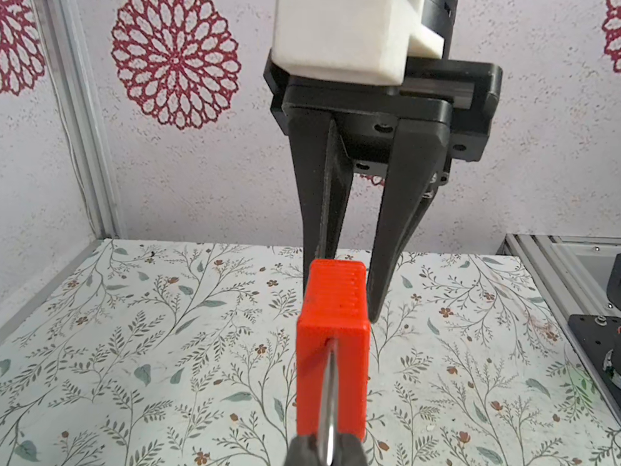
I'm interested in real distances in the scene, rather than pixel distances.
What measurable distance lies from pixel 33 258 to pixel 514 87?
774 millimetres

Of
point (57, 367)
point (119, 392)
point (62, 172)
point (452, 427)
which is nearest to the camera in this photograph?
point (452, 427)

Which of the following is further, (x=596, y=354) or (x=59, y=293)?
(x=59, y=293)

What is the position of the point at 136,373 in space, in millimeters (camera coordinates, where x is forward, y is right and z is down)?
(493, -198, 149)

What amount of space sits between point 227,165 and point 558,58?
1.788 ft

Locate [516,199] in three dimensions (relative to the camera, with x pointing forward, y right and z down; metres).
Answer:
(0.711, 0.354, -0.055)

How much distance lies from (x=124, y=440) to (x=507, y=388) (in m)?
0.398

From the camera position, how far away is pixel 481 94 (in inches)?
6.45

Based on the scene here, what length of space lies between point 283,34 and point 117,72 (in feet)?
2.228

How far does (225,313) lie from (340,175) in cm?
41.7

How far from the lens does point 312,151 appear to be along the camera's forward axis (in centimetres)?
17.5

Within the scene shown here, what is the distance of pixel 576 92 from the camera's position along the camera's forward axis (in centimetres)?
62.4

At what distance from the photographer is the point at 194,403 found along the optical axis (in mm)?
458

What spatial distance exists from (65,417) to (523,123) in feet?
2.331

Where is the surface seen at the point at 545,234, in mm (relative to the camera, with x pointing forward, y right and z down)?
(735, 416, 1)

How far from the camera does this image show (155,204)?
2.568 feet

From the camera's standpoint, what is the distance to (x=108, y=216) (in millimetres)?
786

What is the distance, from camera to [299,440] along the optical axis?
0.092 metres

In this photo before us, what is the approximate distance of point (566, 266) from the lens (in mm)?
650

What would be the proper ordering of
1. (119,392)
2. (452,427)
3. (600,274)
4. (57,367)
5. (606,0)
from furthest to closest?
(600,274), (606,0), (57,367), (119,392), (452,427)

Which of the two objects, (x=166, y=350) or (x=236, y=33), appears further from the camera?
(x=236, y=33)

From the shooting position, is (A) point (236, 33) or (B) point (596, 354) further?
(A) point (236, 33)

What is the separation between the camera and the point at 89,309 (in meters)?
0.588
